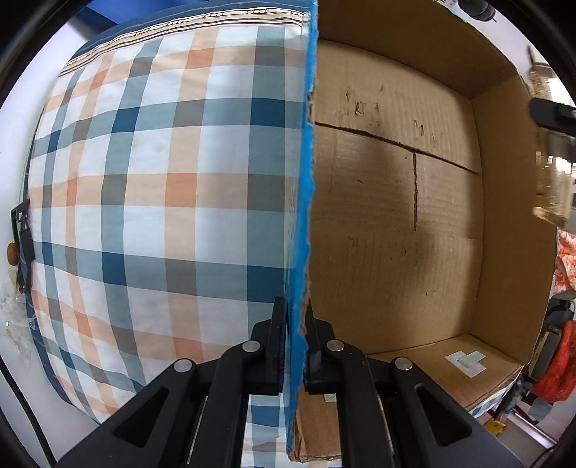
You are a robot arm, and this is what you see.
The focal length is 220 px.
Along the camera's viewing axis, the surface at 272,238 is twenty-two centimetres out.
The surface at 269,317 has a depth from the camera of twenty-two centimetres.
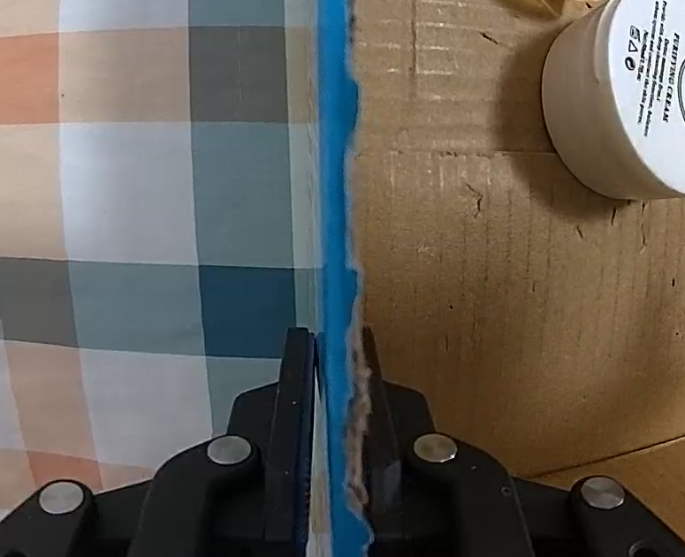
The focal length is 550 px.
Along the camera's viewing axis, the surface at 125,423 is twenty centimetres out.
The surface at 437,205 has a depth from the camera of twenty centimetres.
